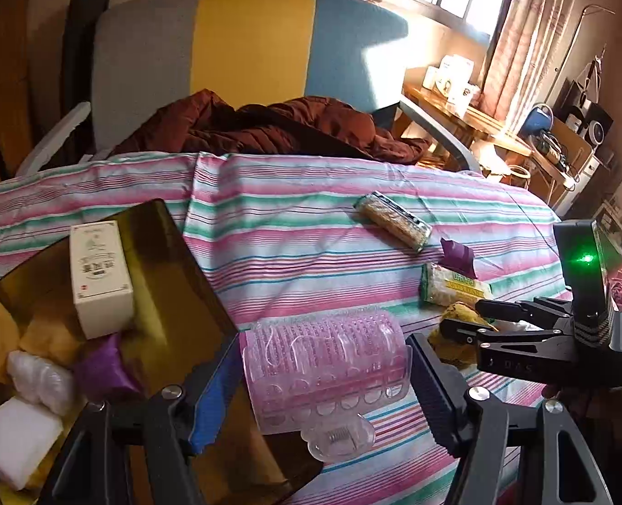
What's the camera depth reading for the spot at 524,101 in centimetres? Tell me briefly. -> I'd say 106.8 cm.
So how far is the spot at 129,370 from the spot at 243,279 in centimetres? Tell me briefly. -> approx 13.9 cm
What is the distance between the camera and the spot at 331,107 in centimetres? Tell me briefly. -> I'd say 56.1 cm.
distance camera the spot at 138,460
Report lengths in centimetres. Tell me briefly. -> Somewhere near 13.8 cm.
